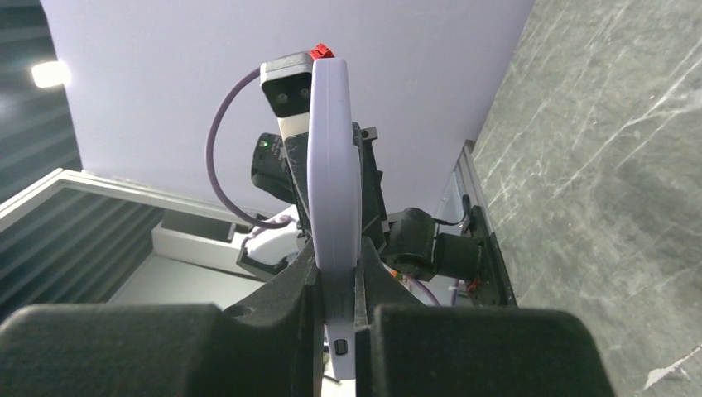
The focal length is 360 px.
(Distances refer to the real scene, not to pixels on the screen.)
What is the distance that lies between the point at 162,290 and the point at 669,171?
3.800m

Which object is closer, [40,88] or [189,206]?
[189,206]

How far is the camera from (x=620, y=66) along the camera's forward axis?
1.044ft

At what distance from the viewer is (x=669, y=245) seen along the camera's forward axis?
9.19 inches

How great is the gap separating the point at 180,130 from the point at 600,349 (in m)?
0.819

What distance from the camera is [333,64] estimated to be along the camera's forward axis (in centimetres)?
11.4

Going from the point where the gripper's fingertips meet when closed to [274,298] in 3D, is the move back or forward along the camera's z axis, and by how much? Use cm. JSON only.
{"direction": "back", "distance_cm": 6.8}

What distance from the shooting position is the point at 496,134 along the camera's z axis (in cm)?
58.5

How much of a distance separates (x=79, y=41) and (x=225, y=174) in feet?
1.236

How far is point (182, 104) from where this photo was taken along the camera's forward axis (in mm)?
752

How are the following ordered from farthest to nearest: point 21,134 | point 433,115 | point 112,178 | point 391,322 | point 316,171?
point 21,134, point 112,178, point 433,115, point 316,171, point 391,322

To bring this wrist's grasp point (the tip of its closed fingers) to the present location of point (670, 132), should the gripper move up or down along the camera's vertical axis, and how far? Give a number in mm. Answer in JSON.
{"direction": "up", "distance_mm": 64}

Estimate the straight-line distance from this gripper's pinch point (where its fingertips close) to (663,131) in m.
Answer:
0.260

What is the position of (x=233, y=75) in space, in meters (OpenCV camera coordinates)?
(-0.244, -0.239, 0.705)

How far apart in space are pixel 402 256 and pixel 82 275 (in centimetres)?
318.1

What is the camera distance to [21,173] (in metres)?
2.085

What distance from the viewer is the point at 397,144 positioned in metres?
0.755

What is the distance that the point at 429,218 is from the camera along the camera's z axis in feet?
1.645

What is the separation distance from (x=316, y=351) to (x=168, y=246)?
396.8 cm

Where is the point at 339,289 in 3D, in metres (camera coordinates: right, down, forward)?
(-0.005, 0.027, 0.106)

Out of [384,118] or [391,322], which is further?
[384,118]

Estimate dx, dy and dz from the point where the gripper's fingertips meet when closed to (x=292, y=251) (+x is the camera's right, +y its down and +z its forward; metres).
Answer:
(-0.091, 0.063, 0.385)

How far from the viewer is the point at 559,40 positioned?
0.440m

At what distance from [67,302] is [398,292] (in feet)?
11.237

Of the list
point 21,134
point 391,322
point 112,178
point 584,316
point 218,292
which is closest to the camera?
point 391,322

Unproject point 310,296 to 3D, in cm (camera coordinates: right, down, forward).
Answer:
(-1.1, 2.4, 8.7)

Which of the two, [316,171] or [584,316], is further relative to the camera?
[584,316]
